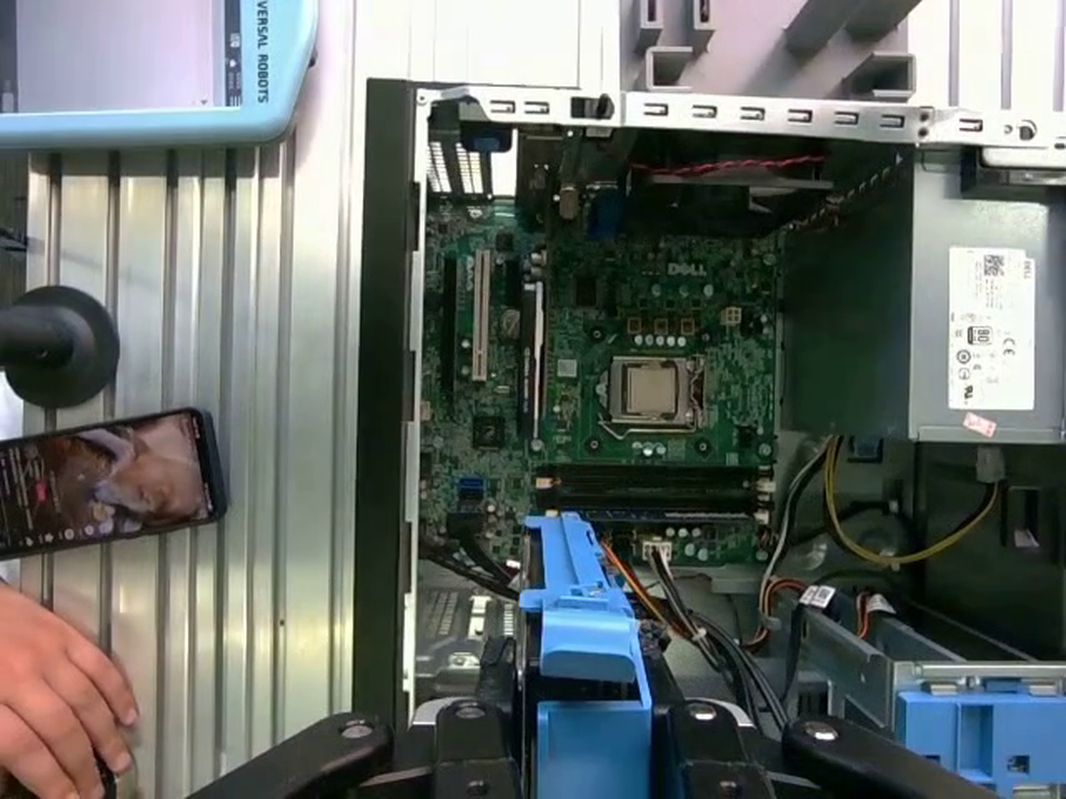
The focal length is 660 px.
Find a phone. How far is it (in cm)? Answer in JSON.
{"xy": [127, 478], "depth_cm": 43.8}
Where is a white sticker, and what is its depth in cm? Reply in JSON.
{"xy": [990, 282], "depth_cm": 31.3}
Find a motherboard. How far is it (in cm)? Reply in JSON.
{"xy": [602, 373], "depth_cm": 44.7}
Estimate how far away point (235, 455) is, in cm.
45.3
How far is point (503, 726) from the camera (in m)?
0.106
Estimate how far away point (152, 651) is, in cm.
45.1
